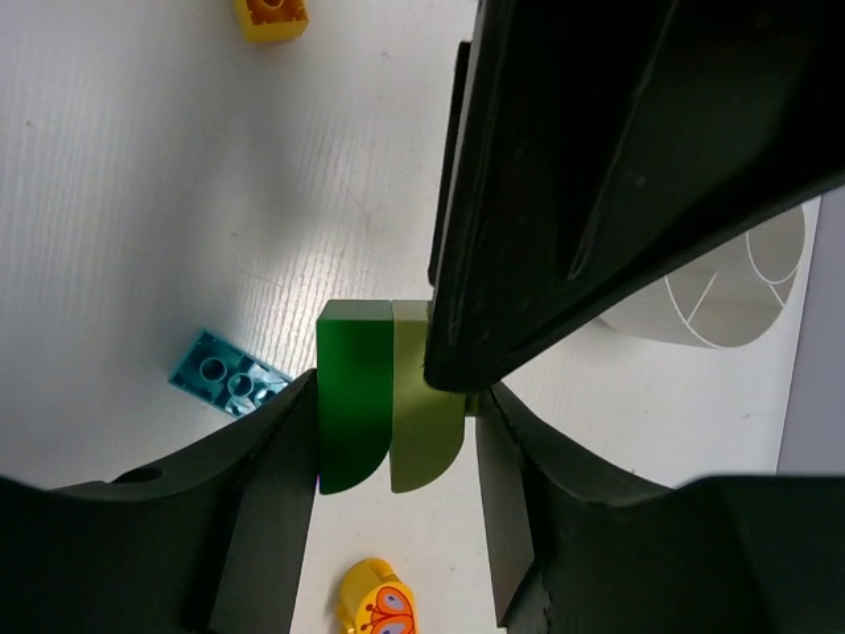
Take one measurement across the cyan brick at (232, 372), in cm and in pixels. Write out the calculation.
True size ≈ 3.1 cm
Edge pixels: (215, 405), (245, 351)
Size in pixels = √((245 - 215)² + (405 - 351)²) = 62 px
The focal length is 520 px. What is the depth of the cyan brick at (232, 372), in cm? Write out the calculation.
Distance from the camera = focal length × true size / size in pixels = 520 × 3.1 / 62 = 26.0 cm
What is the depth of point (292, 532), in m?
0.11
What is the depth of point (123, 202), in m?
0.26
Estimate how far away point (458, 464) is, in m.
0.36
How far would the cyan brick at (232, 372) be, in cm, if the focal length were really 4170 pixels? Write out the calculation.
Distance from the camera = focal length × true size / size in pixels = 4170 × 3.1 / 62 = 208.5 cm
